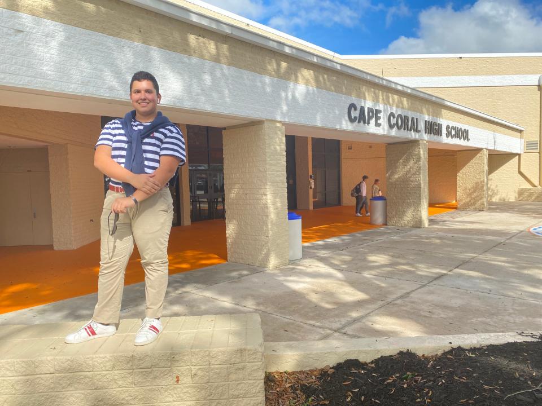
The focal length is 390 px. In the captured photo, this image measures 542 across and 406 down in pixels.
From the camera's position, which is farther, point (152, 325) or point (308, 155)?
point (308, 155)

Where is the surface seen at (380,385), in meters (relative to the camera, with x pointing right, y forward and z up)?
(0.79, 2.87, -1.33)

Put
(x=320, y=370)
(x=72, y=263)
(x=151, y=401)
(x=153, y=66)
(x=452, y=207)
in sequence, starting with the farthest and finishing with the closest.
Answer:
(x=452, y=207)
(x=72, y=263)
(x=153, y=66)
(x=320, y=370)
(x=151, y=401)

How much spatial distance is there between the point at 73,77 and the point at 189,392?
147 inches

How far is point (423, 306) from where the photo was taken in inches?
197

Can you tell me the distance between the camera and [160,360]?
105 inches

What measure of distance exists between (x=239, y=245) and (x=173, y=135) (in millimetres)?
5134

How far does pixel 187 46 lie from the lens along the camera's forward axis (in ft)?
19.0

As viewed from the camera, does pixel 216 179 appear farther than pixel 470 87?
No

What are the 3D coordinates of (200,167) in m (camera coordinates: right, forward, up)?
(-2.82, 15.81, 1.44)

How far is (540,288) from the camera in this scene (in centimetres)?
566

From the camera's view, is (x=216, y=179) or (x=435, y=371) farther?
(x=216, y=179)

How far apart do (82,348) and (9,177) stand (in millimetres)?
9711

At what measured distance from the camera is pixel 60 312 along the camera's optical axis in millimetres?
5145

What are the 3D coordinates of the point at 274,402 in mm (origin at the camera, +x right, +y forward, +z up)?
(27, 2854, -1444)

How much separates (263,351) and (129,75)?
3.88 meters

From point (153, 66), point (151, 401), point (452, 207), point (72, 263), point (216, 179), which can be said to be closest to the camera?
point (151, 401)

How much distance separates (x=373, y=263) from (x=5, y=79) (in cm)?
637

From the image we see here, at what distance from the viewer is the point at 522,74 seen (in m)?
22.8

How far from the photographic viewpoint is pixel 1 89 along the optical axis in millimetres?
4195

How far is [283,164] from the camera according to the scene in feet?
24.6

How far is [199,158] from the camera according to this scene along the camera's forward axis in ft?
51.7

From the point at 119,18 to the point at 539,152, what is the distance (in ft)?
82.1
